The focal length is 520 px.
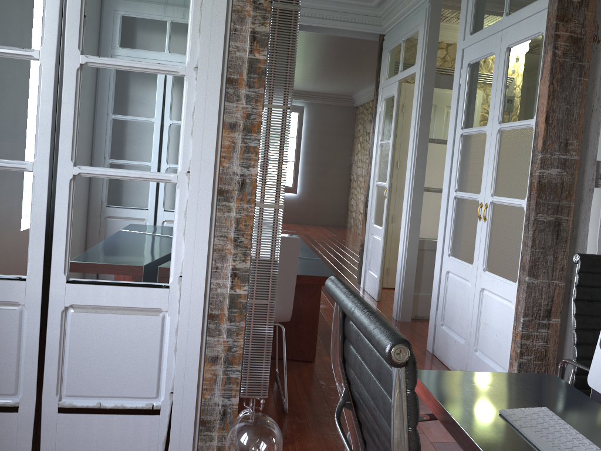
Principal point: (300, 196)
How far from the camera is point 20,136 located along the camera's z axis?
6.61 feet

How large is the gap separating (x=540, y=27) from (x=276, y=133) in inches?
63.8

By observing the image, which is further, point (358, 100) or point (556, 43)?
point (358, 100)

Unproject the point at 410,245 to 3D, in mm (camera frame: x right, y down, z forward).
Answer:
(954, 427, 4505)

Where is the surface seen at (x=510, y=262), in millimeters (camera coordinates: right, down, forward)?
(1159, 363, 2871)

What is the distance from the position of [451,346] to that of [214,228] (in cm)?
210

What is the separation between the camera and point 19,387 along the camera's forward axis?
2076mm

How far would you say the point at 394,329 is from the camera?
0.76 metres

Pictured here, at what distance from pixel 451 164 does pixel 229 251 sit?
6.97 ft

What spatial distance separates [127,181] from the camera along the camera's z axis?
2.08 m

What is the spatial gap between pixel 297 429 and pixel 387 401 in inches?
72.8

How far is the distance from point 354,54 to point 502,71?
15.8 ft

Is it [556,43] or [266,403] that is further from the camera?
[266,403]

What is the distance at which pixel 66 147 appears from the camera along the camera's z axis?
79.8 inches

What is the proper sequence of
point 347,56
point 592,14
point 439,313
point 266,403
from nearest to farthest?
point 592,14 → point 266,403 → point 439,313 → point 347,56

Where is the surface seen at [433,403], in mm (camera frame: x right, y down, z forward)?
(318, 495, 1243)

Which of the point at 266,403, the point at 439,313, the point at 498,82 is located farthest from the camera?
the point at 439,313

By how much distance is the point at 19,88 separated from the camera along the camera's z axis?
78.9 inches

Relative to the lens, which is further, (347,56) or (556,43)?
(347,56)

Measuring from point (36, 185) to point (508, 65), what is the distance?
2578mm

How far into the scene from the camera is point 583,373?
6.01 feet

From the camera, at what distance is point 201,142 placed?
6.84 ft

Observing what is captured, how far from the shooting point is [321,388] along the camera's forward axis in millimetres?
2995
